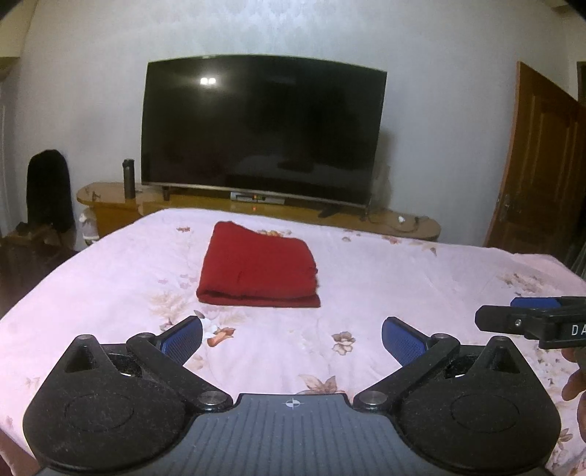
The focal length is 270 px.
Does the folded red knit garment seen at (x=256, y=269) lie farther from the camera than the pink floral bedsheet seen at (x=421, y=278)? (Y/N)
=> N.
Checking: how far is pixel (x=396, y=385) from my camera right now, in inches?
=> Pixel (x=396, y=385) has a depth from the camera of 2.7 in.
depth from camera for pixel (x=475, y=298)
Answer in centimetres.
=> Pixel (x=475, y=298) sits 58.6 cm from the camera.
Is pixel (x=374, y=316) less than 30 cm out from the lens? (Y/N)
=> N.
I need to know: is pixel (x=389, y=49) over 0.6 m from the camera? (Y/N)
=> Y.
